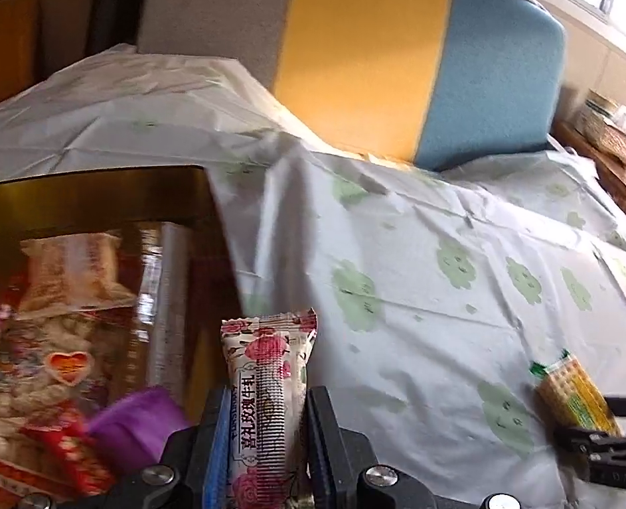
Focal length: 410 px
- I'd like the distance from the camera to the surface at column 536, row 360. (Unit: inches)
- 12.3 in
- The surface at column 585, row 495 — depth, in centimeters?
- 21.3 cm
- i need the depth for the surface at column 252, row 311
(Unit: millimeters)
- 277 mm
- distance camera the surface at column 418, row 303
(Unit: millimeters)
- 326 mm
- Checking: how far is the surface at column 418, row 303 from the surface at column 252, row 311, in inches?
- 5.4 in
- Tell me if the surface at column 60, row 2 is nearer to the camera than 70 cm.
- No
